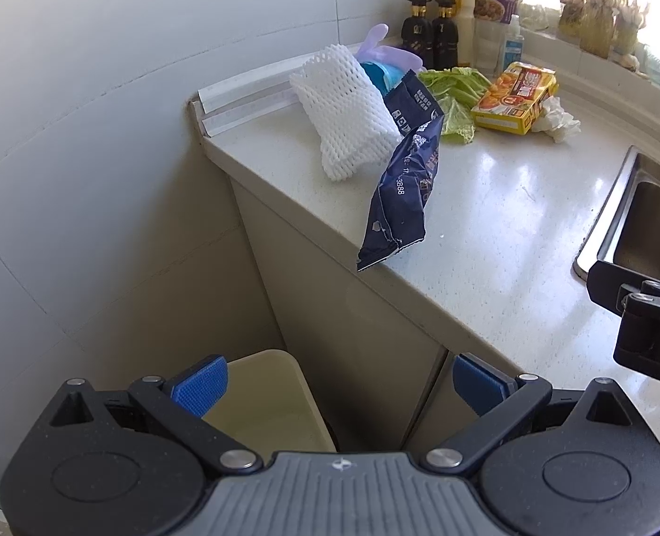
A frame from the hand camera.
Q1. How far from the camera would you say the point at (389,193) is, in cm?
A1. 21.7 cm

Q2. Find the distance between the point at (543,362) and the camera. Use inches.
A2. 6.9 in

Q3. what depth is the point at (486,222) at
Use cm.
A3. 25.9 cm

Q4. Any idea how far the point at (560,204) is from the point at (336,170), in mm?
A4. 219 mm

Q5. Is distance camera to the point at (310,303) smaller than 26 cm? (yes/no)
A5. No

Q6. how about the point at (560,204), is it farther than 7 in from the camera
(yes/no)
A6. Yes

